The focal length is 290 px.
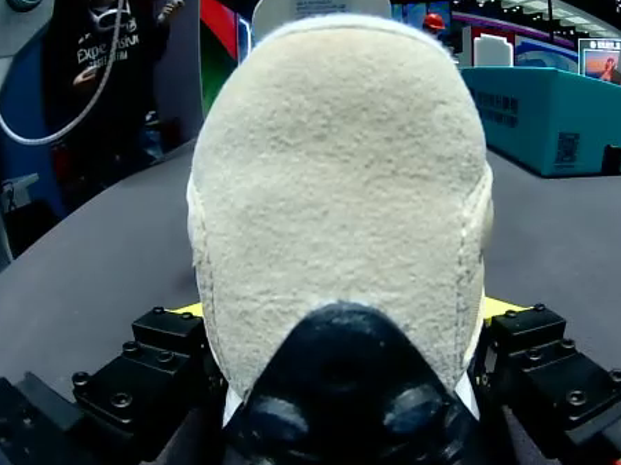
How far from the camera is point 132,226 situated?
0.250m

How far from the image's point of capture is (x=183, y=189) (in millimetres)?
332

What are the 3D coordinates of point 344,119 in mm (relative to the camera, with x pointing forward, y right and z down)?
(56, 7, -23)

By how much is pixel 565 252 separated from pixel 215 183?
0.225 meters

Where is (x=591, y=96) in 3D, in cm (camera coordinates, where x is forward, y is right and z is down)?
(20.7, 35.2, -15.9)

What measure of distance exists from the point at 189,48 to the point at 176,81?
587 mm

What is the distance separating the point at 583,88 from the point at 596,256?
0.240 m

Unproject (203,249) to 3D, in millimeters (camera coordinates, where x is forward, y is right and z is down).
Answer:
(66, -26, 5)

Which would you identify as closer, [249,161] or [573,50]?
[249,161]

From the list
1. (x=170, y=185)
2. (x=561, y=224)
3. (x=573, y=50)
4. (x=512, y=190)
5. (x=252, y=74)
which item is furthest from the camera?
(x=573, y=50)

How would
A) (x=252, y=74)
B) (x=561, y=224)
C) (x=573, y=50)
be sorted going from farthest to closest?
(x=573, y=50)
(x=561, y=224)
(x=252, y=74)

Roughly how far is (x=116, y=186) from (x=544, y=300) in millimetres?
504

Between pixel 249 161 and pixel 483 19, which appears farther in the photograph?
pixel 483 19

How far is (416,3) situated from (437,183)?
23.723ft

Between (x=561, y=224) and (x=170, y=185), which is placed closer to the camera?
(x=561, y=224)

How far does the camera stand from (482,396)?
69 mm

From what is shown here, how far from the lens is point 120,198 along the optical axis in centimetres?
32.1

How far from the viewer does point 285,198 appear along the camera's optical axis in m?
0.059

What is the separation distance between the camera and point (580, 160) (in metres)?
0.253

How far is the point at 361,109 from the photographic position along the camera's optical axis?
0.182ft

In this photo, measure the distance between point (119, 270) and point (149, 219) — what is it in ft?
0.282

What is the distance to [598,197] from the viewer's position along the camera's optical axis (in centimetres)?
20.9

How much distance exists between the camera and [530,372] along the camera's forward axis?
5.0 cm
